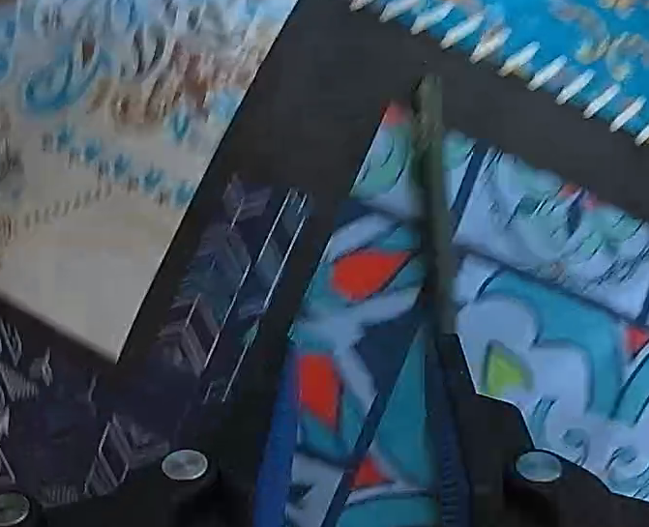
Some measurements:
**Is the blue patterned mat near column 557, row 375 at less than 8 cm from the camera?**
no

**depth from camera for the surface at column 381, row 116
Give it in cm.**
approximately 16.4 cm

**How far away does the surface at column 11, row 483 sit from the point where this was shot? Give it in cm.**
approximately 14.2 cm

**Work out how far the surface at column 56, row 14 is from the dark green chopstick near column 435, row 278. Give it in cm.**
approximately 14.0 cm

